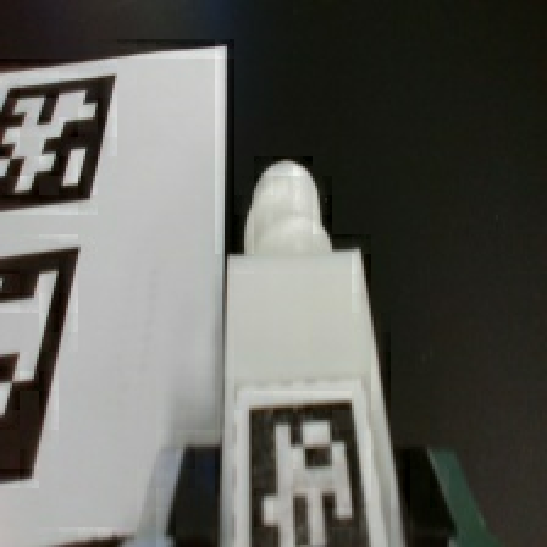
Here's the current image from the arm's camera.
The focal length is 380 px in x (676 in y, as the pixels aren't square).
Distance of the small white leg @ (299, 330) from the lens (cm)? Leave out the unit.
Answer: 7
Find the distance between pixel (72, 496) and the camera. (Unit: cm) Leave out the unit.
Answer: 10
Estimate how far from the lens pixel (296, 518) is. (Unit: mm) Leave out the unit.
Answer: 60
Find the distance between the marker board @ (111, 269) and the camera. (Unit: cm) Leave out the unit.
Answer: 13
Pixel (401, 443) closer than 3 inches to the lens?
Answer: nope
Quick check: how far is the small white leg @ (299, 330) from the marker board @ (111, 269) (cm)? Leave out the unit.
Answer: 8
